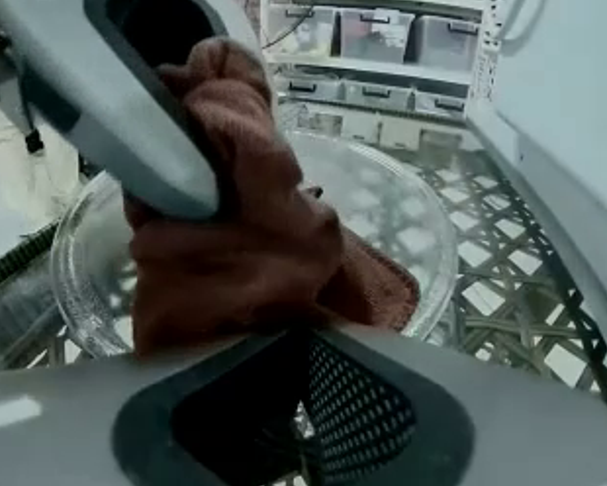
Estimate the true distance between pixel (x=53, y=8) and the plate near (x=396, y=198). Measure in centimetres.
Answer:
~24.4 centimetres
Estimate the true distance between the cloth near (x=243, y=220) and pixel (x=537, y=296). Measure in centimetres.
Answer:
~18.5 centimetres
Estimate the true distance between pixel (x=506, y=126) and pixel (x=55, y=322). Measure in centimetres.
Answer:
~35.6 centimetres
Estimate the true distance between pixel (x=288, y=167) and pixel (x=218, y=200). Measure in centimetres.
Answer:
~2.7 centimetres
